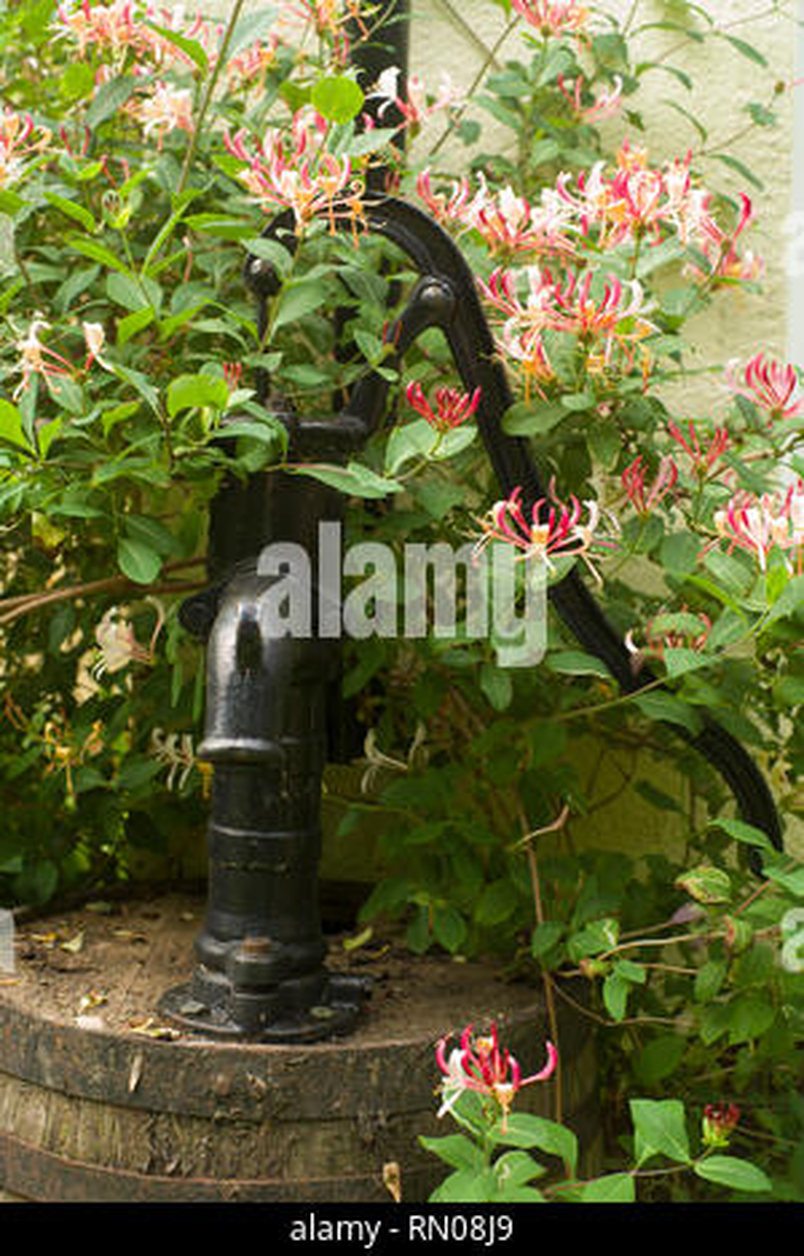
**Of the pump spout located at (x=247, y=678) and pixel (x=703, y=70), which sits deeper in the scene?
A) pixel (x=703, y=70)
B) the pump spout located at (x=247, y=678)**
A

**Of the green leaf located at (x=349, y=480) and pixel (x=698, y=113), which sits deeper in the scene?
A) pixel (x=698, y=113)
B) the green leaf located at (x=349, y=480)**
A

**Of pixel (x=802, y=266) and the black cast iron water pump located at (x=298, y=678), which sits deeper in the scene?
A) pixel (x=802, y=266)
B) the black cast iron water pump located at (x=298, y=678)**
A

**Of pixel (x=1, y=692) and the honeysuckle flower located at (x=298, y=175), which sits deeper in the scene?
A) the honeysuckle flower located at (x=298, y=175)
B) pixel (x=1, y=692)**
B

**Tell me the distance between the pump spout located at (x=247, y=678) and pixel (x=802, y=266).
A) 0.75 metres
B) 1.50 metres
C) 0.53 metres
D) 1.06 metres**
A

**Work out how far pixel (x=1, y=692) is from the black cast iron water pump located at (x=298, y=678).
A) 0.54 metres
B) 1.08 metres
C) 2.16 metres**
A

